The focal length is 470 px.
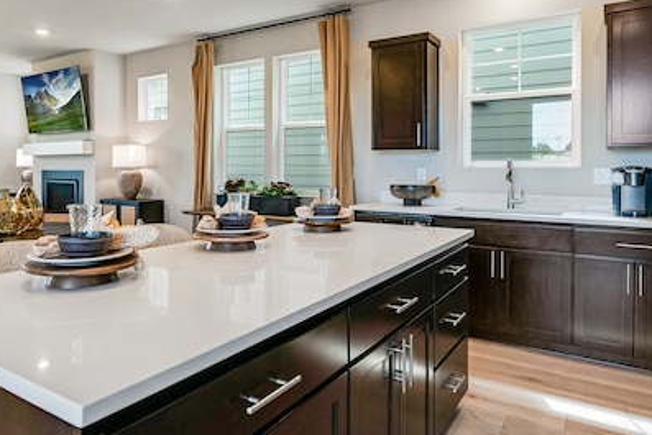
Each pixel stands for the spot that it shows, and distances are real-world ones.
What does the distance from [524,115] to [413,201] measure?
3.73ft

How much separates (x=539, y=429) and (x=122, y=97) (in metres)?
6.11

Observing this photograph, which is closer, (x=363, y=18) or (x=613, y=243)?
(x=613, y=243)

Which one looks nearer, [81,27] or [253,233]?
[253,233]

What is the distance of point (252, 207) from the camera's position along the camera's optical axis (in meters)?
4.74

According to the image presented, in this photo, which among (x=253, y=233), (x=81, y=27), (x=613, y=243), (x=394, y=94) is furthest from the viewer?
(x=81, y=27)

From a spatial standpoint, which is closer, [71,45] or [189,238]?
[189,238]

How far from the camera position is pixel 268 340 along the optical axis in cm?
105

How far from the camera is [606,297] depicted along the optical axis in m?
3.17

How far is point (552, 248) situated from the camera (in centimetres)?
328

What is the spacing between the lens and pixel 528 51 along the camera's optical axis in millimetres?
3840

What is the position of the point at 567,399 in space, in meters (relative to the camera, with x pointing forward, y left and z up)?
(2.78, -1.30, -0.97)

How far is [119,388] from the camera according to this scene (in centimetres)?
70

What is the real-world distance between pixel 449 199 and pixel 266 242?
254cm

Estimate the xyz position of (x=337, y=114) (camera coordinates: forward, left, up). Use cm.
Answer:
(447, -10, 101)

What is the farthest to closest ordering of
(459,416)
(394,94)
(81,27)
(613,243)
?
(81,27) > (394,94) > (613,243) > (459,416)

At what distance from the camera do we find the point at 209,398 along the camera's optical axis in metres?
0.88

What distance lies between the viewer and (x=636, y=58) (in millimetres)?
3176

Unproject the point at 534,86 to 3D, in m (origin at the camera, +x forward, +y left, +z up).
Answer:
(3.84, -1.68, 1.08)

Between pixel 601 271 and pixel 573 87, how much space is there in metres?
1.43

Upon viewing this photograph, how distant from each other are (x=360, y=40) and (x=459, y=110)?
3.91ft

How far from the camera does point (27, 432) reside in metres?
0.79

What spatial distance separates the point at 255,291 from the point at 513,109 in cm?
337
